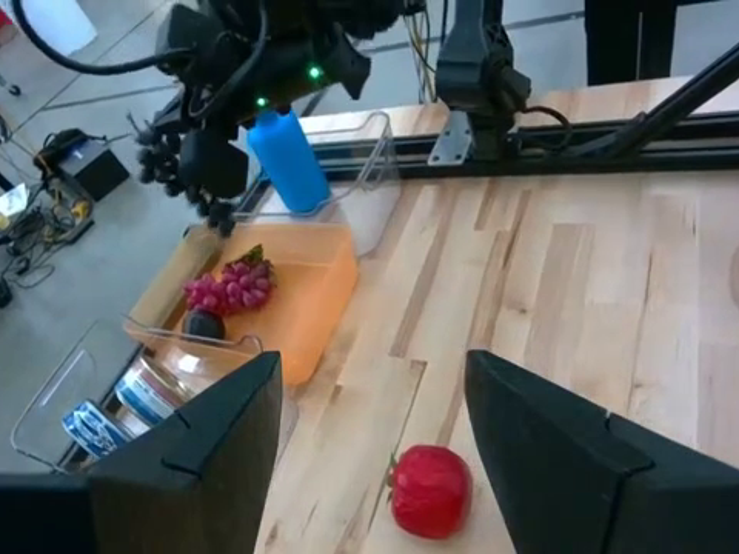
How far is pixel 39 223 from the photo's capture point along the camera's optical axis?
288.1 cm

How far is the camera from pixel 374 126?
0.804 metres

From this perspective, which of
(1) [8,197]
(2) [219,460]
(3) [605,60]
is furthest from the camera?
(1) [8,197]

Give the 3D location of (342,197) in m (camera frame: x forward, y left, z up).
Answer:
(0.725, 0.041, 0.115)

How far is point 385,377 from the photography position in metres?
0.508

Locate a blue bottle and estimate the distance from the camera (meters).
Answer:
(288,159), 0.664 meters

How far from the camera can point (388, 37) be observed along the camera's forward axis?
311.2 cm

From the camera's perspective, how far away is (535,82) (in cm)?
237.6

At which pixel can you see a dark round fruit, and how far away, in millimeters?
[200, 322], 570 millimeters

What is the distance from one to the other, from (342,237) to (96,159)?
9.404ft

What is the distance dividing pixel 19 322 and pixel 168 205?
0.955 m

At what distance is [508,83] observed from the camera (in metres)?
0.572

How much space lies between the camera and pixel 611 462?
0.063 m

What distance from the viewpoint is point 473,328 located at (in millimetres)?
514

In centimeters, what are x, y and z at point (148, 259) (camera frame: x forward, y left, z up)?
(236.5, 108.6, 8.7)

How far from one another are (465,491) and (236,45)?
0.386m

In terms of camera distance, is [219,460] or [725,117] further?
[725,117]

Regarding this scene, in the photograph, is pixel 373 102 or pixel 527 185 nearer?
pixel 527 185

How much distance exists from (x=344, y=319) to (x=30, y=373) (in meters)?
2.151
